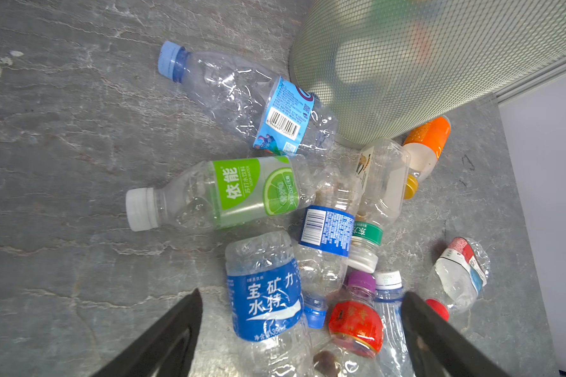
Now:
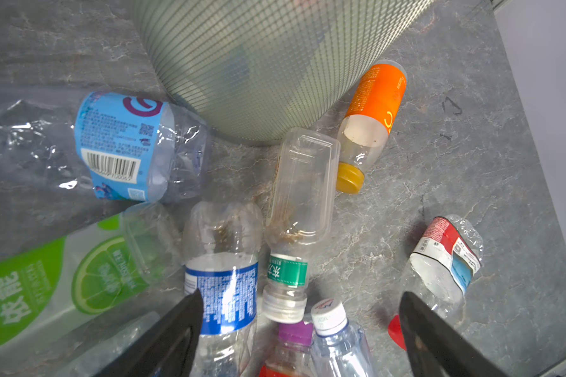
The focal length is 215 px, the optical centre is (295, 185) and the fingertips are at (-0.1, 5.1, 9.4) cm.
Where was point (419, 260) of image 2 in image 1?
[444, 264]
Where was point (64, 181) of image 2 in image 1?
[241, 126]
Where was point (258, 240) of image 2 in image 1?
[358, 202]
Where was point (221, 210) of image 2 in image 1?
[343, 174]
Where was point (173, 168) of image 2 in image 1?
[315, 139]
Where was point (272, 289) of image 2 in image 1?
[356, 242]
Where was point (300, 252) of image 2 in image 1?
[379, 222]
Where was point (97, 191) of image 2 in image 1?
[257, 139]
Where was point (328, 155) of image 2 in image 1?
[404, 162]
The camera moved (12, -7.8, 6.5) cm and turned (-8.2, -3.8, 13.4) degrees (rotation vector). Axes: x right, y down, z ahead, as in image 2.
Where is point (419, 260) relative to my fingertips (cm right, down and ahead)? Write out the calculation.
Match in image 1: (444, 264)
Lens distortion: small
With the camera's turn undone = (444, 264) rotated by (8.2, 3.8, -13.4) degrees = (472, 196)
Parallax in y = 196 - 260 = -64 px
Pixels from centre = 196 - 185 = 11 px
Depth = (focal length * move down - pixels from centre * move ahead) / parallax = (215 * (-7.8) - 11 * 6.5) / (-64) = (-1677 - 71.5) / (-64) = -1748.5 / (-64) = 27.3 cm
Right of the camera ≈ 15.7 cm
Down from the camera ≈ 9.0 cm
Offset = (right, down, depth) - fingertips = (15.7, 9.0, 27.3) - (-0.1, 5.1, 9.4) = (15.8, 3.9, 17.9) cm
Between the fingers? no
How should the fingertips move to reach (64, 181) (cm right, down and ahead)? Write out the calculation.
Match in image 1: (241, 126)
Lens distortion: small
With the camera's turn undone = (241, 126) rotated by (8.2, 3.8, -13.4) degrees = (238, 106)
Parallax in x = 238 - 64 = 174 px
Pixels from centre = 238 - 295 = -57 px
Depth = (focal length * move right - pixels from centre * move ahead) / parallax = (215 * 12 - (-57) * 6.5) / 174 = (2580 - (-370.5)) / 174 = 2950.5 / 174 = 17.0 cm
Right of the camera ≈ -18.4 cm
Down from the camera ≈ -0.2 cm
Offset = (right, down, depth) - fingertips = (-18.4, -0.2, 17.0) - (-0.1, 5.1, 9.4) = (-18.3, -5.3, 7.6) cm
Between the fingers? no
